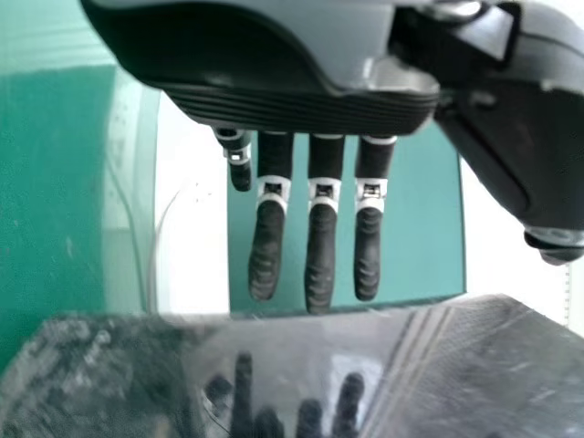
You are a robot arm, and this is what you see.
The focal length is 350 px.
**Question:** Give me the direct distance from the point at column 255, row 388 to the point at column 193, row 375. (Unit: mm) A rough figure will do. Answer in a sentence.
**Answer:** The 3D distance between the point at column 255, row 388 and the point at column 193, row 375 comes to 32 mm.

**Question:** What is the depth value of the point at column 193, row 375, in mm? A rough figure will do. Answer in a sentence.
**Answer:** The camera's distance to the point at column 193, row 375 comes out to 153 mm.

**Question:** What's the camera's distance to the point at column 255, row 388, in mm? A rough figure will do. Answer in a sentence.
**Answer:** The picture puts the point at column 255, row 388 at a depth of 145 mm.

